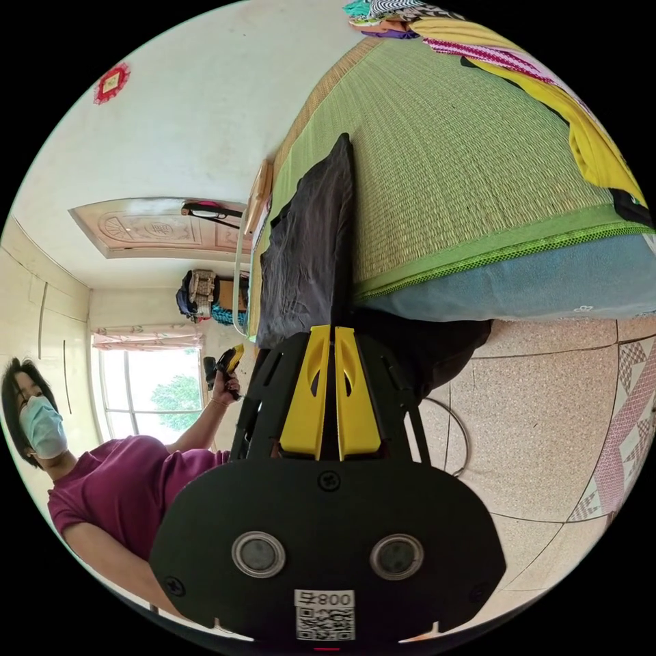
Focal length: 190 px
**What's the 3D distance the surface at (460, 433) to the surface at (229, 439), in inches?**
Somewhere around 126.4 inches.

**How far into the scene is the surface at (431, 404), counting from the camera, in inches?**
Depth: 27.3 inches.

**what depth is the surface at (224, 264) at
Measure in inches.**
The depth is 80.6 inches.

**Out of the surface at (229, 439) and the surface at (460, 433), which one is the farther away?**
The surface at (229, 439), I'd say.

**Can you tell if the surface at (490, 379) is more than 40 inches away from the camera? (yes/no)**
No.

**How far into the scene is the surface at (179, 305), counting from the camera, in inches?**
The depth is 80.8 inches.

